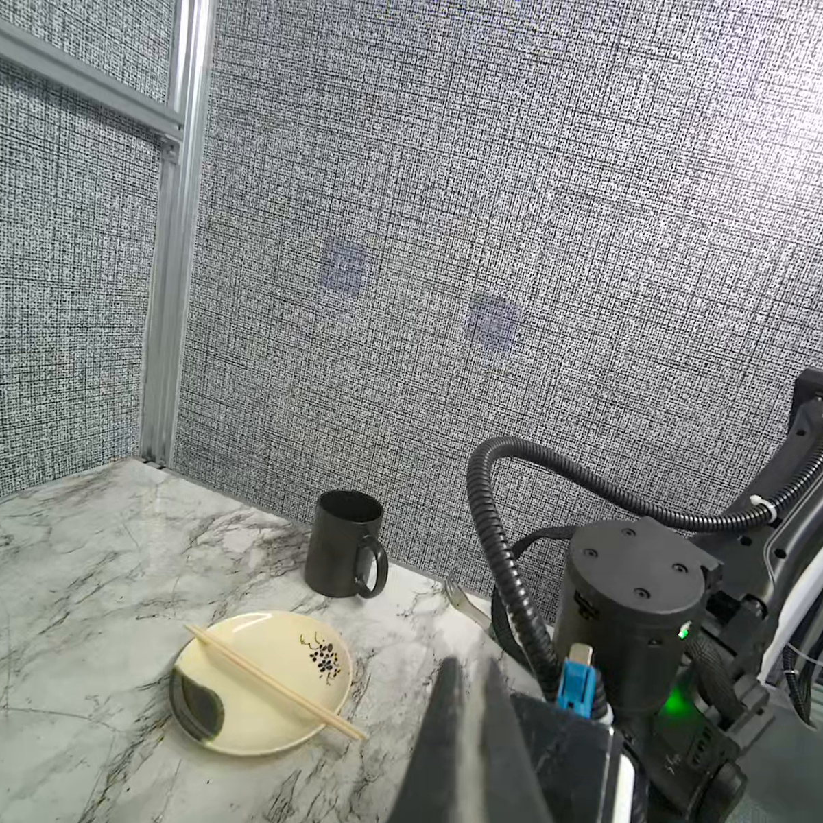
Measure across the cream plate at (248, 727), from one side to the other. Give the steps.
Physical size ~ 13.2 cm
Opposite edges: (251, 612), (273, 754)
Apparent size = sqrt((273 - 251)**2 + (754 - 612)**2) = 144 px
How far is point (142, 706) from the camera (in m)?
0.363
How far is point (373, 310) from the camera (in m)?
0.664
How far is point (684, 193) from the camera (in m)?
0.555
